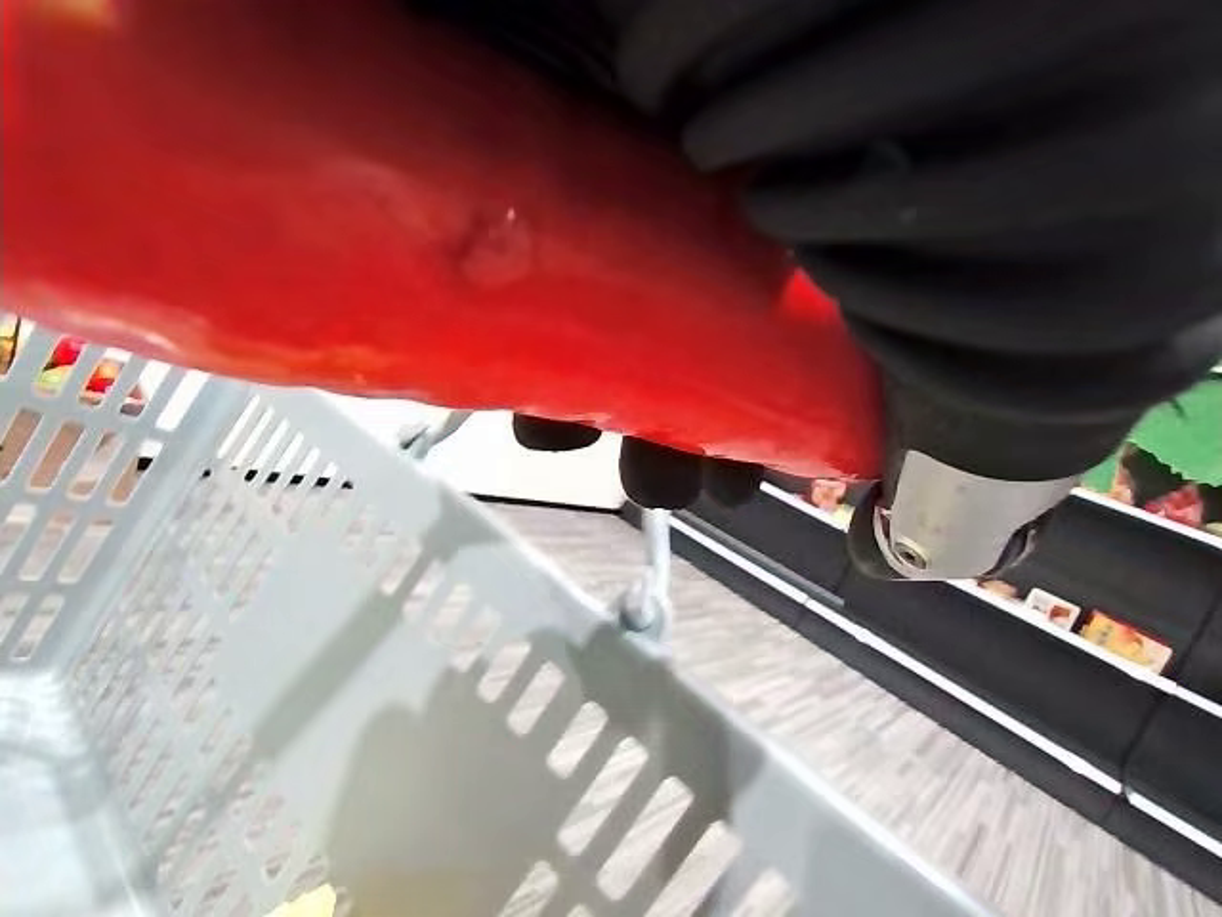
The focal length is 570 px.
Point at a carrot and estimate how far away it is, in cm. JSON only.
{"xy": [380, 213], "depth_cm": 6.4}
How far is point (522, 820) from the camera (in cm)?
14.8
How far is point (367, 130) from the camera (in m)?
0.060
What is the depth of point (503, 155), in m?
0.065
